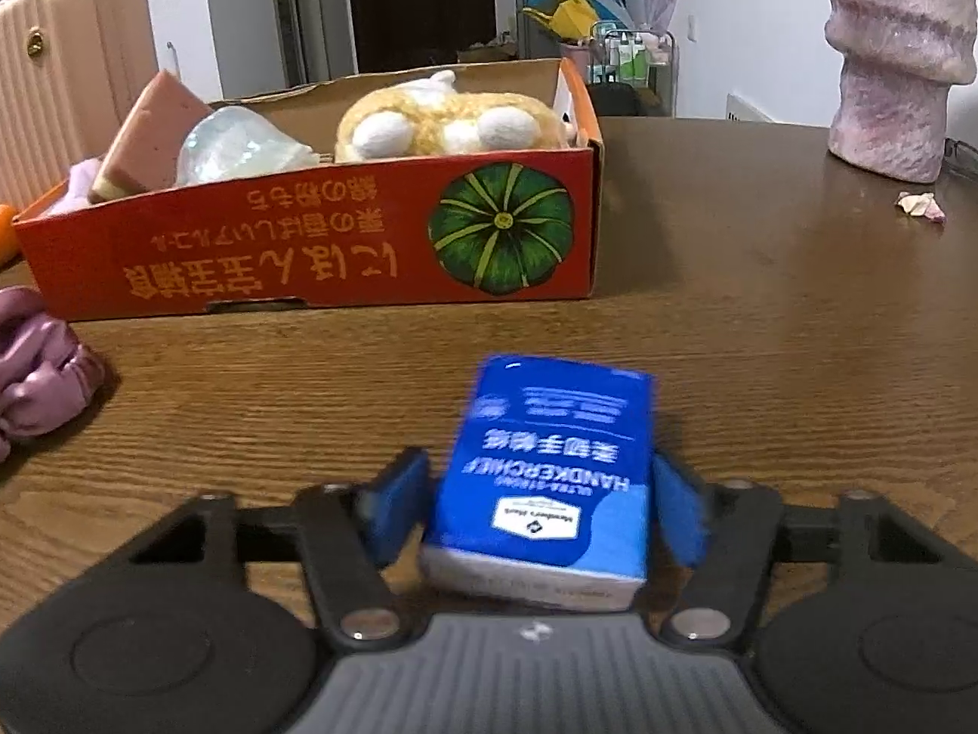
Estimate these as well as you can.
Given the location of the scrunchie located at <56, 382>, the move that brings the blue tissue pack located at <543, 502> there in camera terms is 20.9 cm left, 1.4 cm up and 5.5 cm forward.
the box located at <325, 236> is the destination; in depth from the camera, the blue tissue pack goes farther
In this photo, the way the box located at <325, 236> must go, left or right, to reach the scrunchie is left.
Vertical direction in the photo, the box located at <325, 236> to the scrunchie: down.
